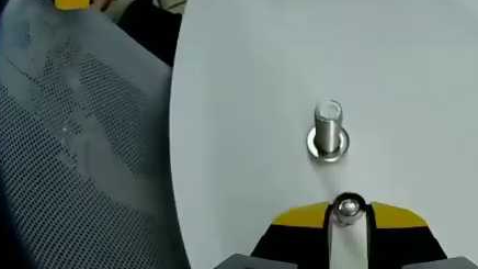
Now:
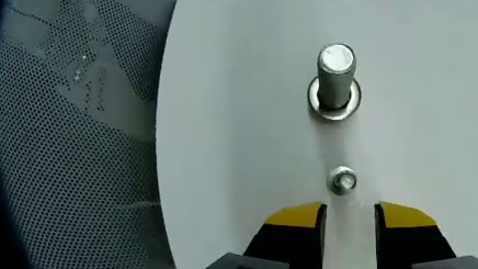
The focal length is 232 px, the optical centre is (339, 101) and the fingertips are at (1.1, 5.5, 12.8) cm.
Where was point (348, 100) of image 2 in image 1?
[339, 145]
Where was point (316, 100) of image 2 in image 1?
[313, 146]
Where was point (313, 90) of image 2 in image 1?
[309, 138]
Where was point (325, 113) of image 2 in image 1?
[322, 156]
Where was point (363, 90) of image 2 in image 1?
[350, 136]
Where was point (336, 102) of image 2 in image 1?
[330, 147]
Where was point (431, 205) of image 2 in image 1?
[426, 211]
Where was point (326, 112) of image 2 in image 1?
[322, 155]
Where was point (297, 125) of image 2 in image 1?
[298, 169]
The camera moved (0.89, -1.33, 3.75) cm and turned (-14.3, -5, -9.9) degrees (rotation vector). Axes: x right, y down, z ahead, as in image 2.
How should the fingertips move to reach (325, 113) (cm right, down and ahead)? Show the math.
In image 1: (322, 156)
Lens distortion: small
Without the rotation = (322, 156) rotated by (14.3, 5, 9.9) degrees = (338, 95)
Disparity in y = 95 - 113 = -18 px
Pixels from centre = 95 - 101 = -6 px
Depth = (focal length * move down - pixels from centre * move ahead) / disparity = (232 * (-1.33) - (-6) * 3.75) / (-18) = (-308.56 - (-22.5)) / (-18) = -286.06 / (-18) = 15.9 cm
Right of the camera = (x - centre x) * depth / focal length = (325 - 339) * 15.9 / 232 = -1.0 cm
Down from the camera = (y - centre y) * depth / focal length = (113 - 101) * 15.9 / 232 = 0.8 cm
Offset = (right, down, depth) - fingertips = (-1.0, 0.8, 15.9) - (1.1, 5.5, 12.8) = (-2.1, -4.7, 3.1) cm
Between the fingers? no
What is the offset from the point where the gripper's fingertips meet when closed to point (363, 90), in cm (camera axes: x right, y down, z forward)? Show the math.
In image 1: (350, 136)
Lens distortion: small
Without the rotation = (350, 136) rotated by (14.3, 5, 9.9) degrees = (369, 81)
Disparity in y = 81 - 90 = -9 px, too small to triangulate
Depth: about 18.3 cm
Right of the camera = (x - centre x) * depth / focal length = (363 - 339) * 18.3 / 232 = 1.9 cm
Down from the camera = (y - centre y) * depth / focal length = (90 - 101) * 18.3 / 232 = -0.9 cm
Offset = (right, down, depth) - fingertips = (1.9, -0.9, 18.3) - (1.1, 5.5, 12.8) = (0.8, -6.4, 5.5) cm
Between the fingers? no
